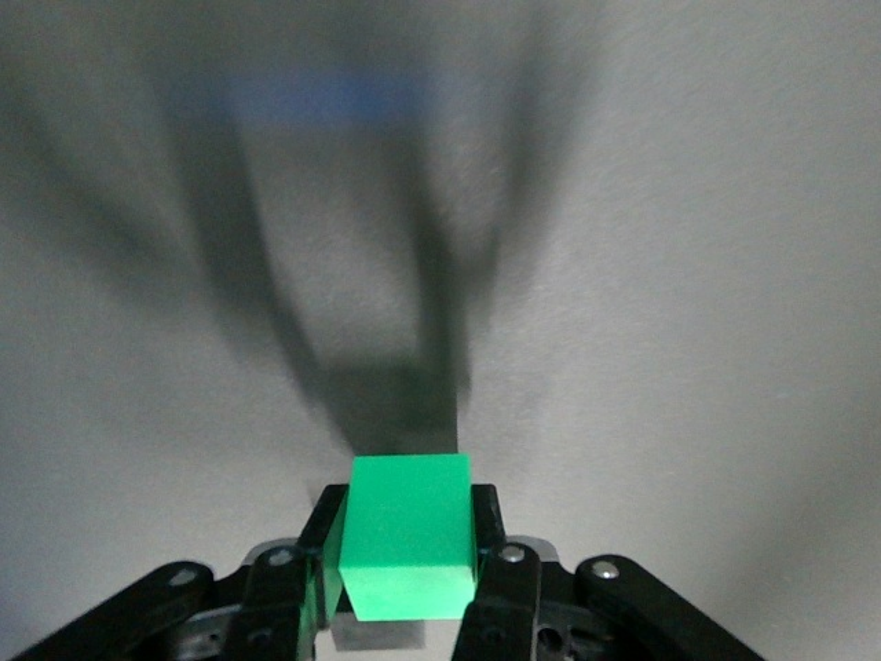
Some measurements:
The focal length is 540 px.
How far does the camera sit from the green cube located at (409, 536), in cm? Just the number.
13.6
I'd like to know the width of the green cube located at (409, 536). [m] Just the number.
0.034
